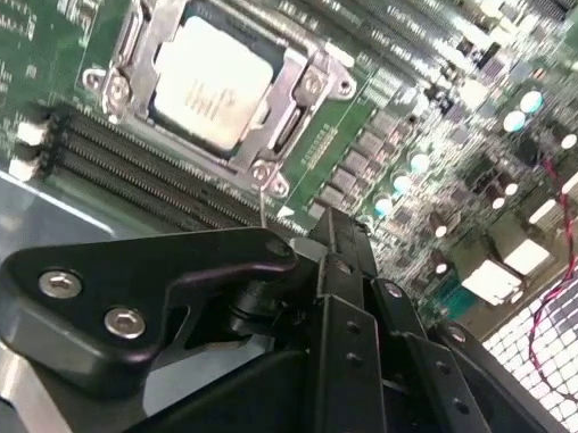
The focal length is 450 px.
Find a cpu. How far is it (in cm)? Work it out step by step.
Pixel: (211, 81)
Edge pixels: (159, 54), (254, 110)
Apparent size = √((254 − 159)² + (110 − 54)²) = 110 px
Actual size ≈ 4.4 cm
Depth = focal length × actual size ÷ apparent size = 450 × 4.4 ÷ 110 = 18.0 cm
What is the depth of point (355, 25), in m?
0.177
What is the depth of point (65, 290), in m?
0.070
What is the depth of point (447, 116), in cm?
17.7
